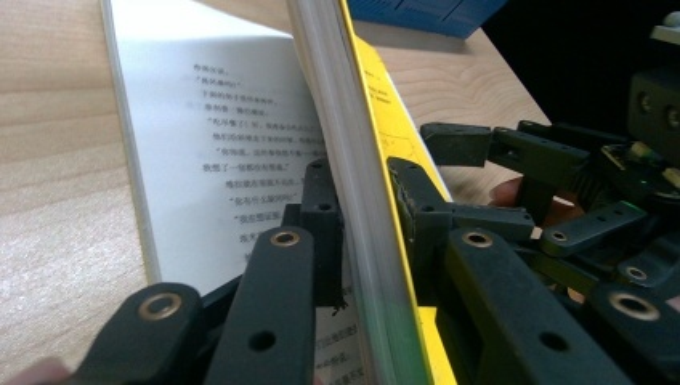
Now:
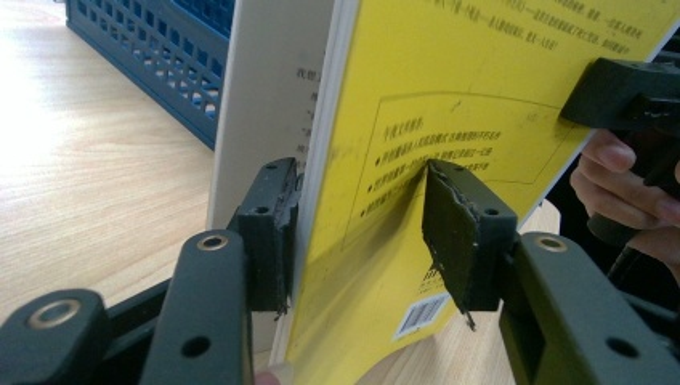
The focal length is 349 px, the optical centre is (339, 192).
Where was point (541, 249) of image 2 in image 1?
on the gripper
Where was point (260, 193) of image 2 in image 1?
on the gripper
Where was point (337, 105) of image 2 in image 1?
moved
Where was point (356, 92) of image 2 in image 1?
moved
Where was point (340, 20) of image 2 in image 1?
moved
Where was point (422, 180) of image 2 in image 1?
moved
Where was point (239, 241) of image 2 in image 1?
on the gripper
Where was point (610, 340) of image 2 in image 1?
on the gripper
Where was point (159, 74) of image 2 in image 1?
out of view
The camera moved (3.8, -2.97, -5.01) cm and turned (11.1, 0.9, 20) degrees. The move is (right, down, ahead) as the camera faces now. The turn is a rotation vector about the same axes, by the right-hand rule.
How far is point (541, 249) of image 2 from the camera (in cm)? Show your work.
Same point in image 1: it moves with the camera, so can't triangulate
Estimated depth ≈ 6.8 cm
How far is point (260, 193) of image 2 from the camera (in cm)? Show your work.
Same point in image 1: it moves with the camera, so can't triangulate
Estimated depth ≈ 8.3 cm
